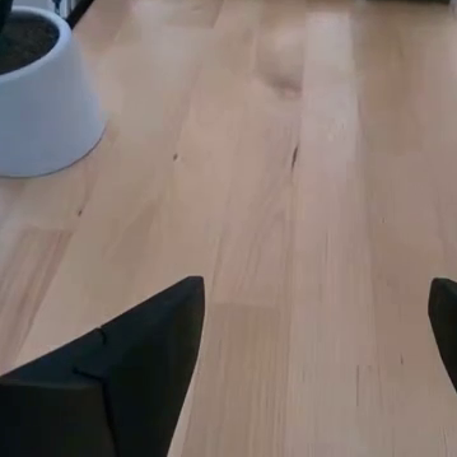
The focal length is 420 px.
### From fingertips to the white pot @ x=7, y=94, what's the distance (inches)?
Straight-line range from the fingertips to the white pot @ x=7, y=94: 9.3 inches.

